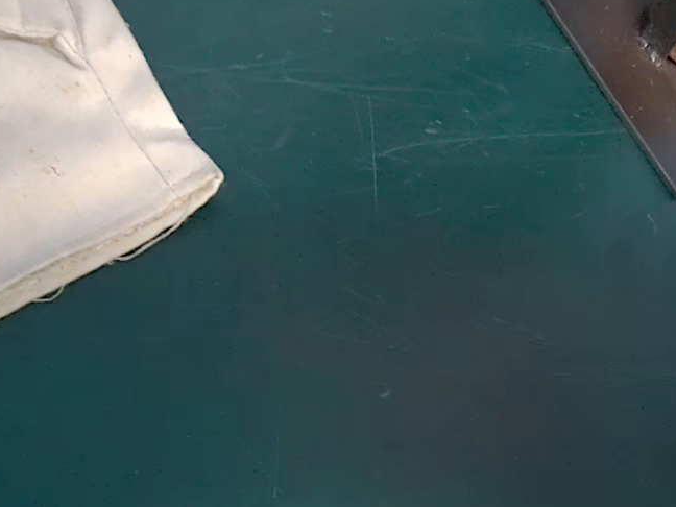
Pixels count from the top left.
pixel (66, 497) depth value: 23.7 centimeters
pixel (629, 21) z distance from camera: 38.3 centimeters
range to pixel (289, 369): 26.9 centimeters
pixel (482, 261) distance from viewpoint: 30.5 centimeters
